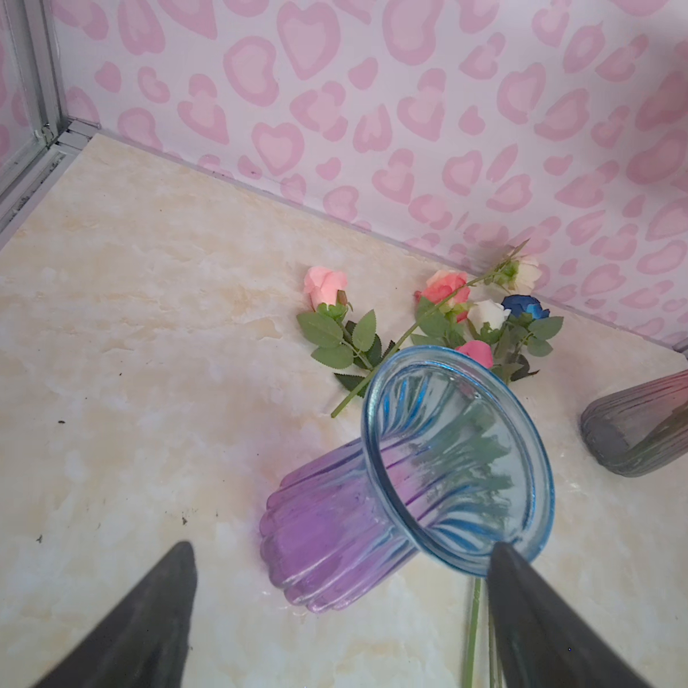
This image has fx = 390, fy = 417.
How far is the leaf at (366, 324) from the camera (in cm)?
45.5
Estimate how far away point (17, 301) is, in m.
0.356
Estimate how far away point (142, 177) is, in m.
0.496
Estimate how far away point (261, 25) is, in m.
0.445
